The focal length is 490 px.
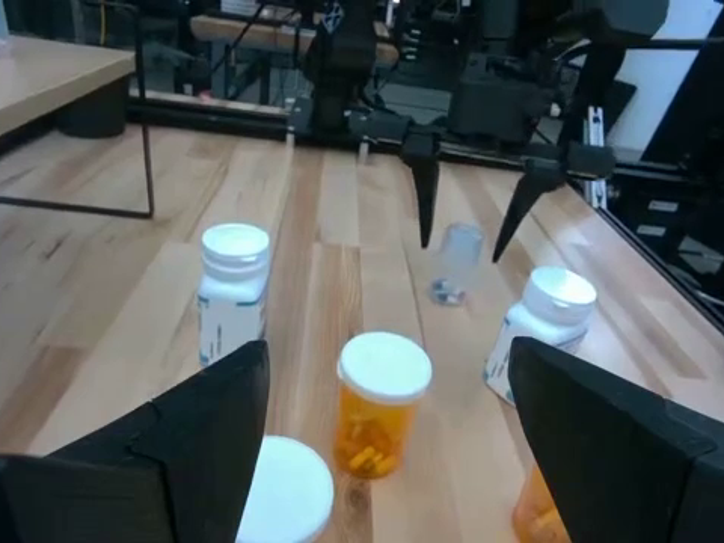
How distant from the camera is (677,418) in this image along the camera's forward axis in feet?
0.224

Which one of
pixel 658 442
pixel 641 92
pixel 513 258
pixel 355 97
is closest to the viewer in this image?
pixel 658 442

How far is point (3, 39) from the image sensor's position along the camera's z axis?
336 mm

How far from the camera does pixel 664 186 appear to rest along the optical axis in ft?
2.490

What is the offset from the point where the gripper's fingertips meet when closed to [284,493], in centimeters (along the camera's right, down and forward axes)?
(-3.3, 5.7, 5.7)

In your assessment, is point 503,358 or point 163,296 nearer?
point 503,358

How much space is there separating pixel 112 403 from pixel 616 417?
272 millimetres

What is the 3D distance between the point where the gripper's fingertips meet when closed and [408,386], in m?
0.119

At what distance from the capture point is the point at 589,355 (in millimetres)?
377

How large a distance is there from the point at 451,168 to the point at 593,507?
666 millimetres

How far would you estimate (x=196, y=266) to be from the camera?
0.401 m

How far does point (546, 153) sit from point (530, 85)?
0.058 meters

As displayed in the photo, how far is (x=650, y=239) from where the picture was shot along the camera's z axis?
80.5 cm

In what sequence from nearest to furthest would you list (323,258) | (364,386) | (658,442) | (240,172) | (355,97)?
(658,442) → (364,386) → (323,258) → (240,172) → (355,97)

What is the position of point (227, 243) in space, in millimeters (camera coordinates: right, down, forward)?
(-77, -16, 274)

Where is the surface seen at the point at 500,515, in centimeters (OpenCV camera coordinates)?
(7.0, 12.4, 24.8)

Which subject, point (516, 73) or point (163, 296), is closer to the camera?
point (516, 73)

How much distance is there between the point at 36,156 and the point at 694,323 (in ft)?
2.287

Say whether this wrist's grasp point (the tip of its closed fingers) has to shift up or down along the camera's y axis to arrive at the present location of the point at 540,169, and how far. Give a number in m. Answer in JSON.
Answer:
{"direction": "up", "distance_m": 0.092}

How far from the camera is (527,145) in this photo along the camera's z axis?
0.353 meters

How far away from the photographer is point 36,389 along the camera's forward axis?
0.268 meters

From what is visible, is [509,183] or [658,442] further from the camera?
[509,183]

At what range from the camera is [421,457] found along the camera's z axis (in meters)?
0.271

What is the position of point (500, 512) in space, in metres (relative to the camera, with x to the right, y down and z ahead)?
(0.070, 0.123, 0.249)

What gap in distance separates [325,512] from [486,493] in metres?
0.126

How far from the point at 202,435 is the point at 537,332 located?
0.253m

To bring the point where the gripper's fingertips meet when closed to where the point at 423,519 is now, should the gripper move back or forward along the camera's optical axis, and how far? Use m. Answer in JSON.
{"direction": "forward", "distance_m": 0.129}
